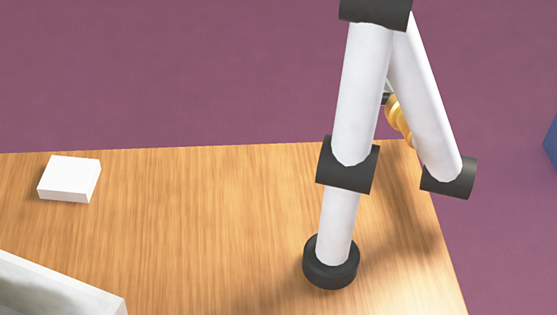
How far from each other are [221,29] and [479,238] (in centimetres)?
113.9

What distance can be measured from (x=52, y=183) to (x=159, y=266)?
19.4 cm

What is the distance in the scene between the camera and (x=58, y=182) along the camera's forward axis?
890mm

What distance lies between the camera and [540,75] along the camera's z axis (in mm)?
2212

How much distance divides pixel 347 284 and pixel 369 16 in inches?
15.08

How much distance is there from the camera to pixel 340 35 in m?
2.32

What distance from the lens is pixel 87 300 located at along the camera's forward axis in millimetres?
677

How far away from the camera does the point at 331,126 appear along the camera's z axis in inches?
78.78

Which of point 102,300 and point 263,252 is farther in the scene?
point 263,252

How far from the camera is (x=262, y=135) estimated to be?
196.1 cm

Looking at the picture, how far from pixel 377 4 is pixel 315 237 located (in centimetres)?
36.9

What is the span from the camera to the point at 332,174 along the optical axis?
0.68 meters

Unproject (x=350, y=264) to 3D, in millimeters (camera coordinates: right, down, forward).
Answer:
(88, 130, 805)

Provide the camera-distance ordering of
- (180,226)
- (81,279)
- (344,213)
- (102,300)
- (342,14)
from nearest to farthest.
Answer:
(342,14)
(102,300)
(344,213)
(81,279)
(180,226)

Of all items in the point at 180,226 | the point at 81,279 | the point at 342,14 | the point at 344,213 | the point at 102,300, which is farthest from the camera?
the point at 180,226

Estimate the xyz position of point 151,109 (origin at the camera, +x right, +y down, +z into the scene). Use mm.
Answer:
(-387, -145, 2015)

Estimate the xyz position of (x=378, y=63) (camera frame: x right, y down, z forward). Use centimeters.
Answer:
(8.9, -8.3, 58.8)

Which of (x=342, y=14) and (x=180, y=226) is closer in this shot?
(x=342, y=14)

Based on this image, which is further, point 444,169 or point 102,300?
point 444,169

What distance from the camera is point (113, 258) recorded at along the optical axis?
2.745 ft

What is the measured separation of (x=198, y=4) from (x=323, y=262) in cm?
177.9

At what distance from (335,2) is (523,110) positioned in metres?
0.80

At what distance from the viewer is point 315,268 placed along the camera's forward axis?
31.49 inches
